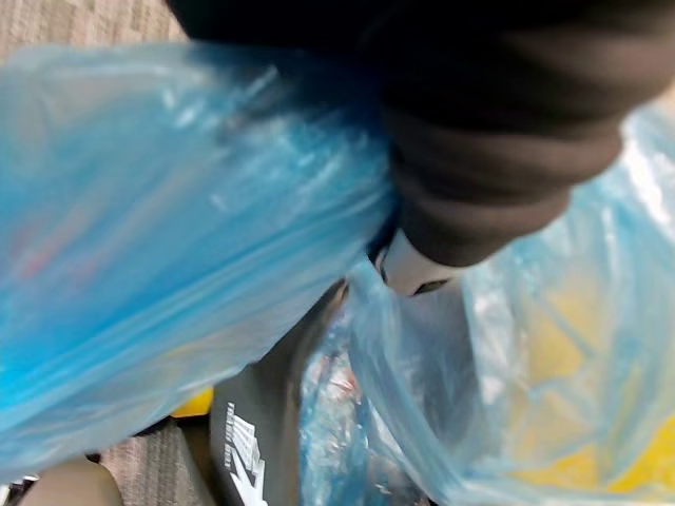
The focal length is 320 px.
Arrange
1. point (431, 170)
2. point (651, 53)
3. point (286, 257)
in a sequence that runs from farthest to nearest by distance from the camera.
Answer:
point (286, 257) → point (431, 170) → point (651, 53)

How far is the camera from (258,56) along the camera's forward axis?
0.07 metres

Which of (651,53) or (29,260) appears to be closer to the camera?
(651,53)

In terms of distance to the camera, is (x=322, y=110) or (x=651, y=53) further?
(x=322, y=110)

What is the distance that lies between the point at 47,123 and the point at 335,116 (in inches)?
2.56

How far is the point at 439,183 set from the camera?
0.206 ft

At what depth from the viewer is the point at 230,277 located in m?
0.08

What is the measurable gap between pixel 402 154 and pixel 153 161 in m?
0.06

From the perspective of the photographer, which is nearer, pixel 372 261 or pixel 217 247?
pixel 217 247

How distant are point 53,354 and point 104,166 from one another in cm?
5.5

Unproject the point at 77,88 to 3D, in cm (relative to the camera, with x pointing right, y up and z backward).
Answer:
(-5.5, 3.6, -6.5)

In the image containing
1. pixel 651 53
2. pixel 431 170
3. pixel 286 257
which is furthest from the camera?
pixel 286 257

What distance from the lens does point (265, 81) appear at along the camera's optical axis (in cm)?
6.8

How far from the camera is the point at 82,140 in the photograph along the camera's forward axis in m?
0.07

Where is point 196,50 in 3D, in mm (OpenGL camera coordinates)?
(-31, 44, -66)

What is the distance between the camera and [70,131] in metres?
0.07

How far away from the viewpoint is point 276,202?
7.7 cm

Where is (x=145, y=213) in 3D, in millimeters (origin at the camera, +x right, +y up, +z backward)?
(-48, 12, -75)

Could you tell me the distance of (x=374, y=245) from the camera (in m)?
0.10

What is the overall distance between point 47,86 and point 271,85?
4.5 centimetres

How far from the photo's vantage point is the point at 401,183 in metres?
0.07
